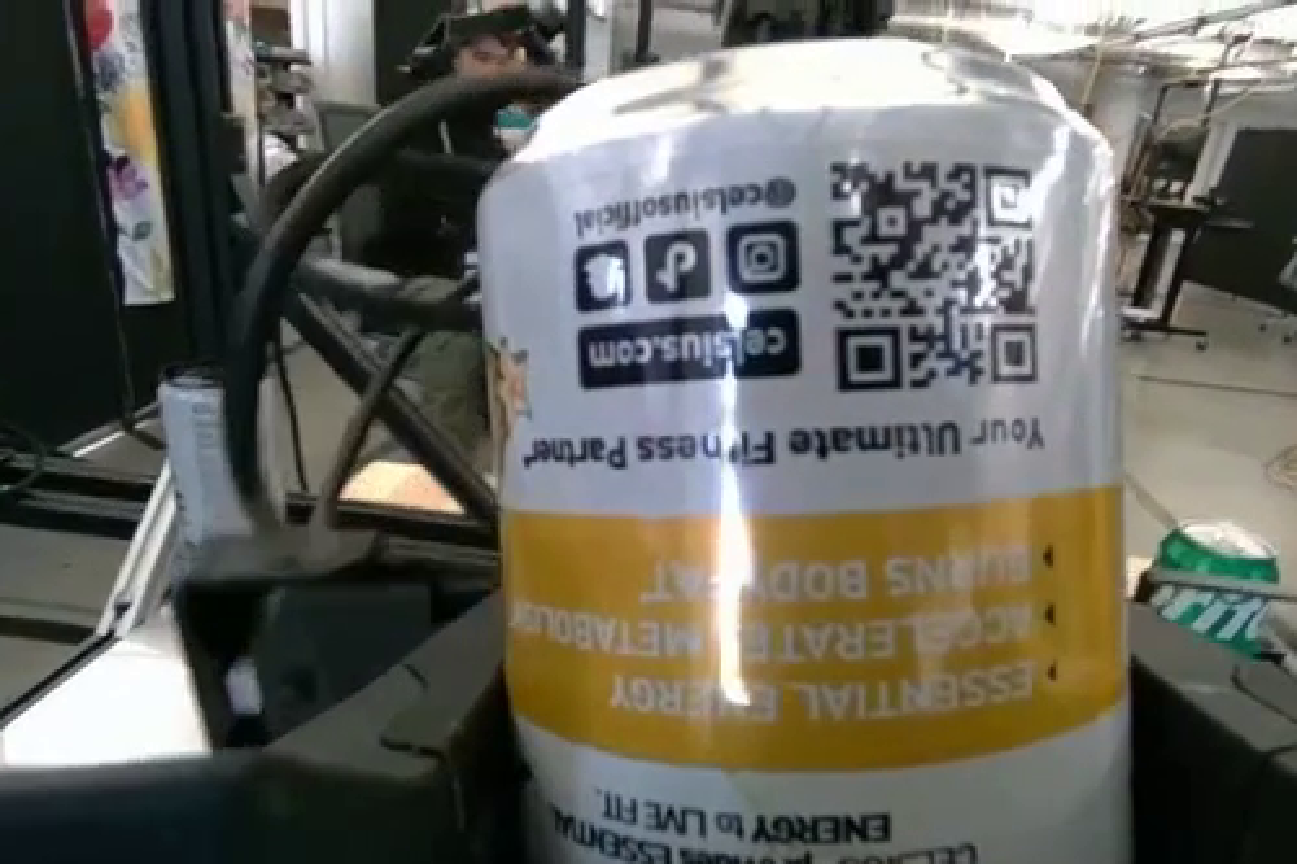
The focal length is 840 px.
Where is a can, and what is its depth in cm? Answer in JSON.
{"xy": [805, 325], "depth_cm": 5.6}
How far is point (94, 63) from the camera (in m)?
2.429
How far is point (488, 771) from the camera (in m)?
0.071
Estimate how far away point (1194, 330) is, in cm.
539.5
